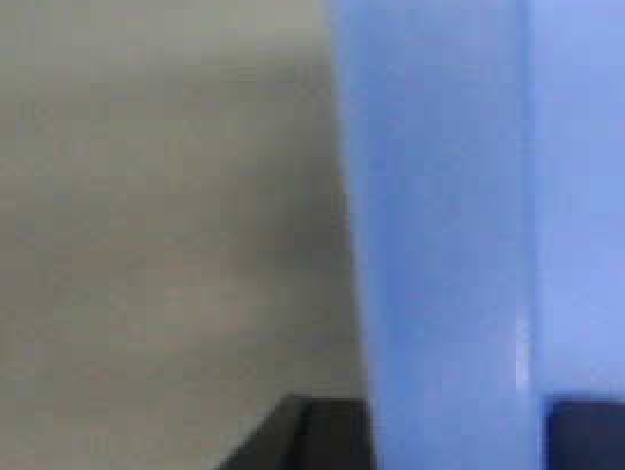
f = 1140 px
Q1. What is the Euclidean distance between the spot at pixel (614, 461) and the spot at pixel (494, 248) in m? A rough figure will do. Leave out the unit.
A1. 0.03

Q2. What is the Euclidean distance between the spot at pixel (390, 373) and the spot at pixel (450, 269) in m? A rough figure will do. Leave out the unit.
A2. 0.01

Q3. What is the Euclidean distance between the spot at pixel (459, 65) and the spot at pixel (341, 420) in m? A rough figure will do. Leave out the unit.
A3. 0.05

Q4. I want to know how far the spot at pixel (390, 373) is from the camera. [m] A rough figure will do. Leave out the unit.
A4. 0.08

Q5. So how far away from us is the spot at pixel (450, 269) in this picture in m? A rough figure will do. Leave out the unit.
A5. 0.07

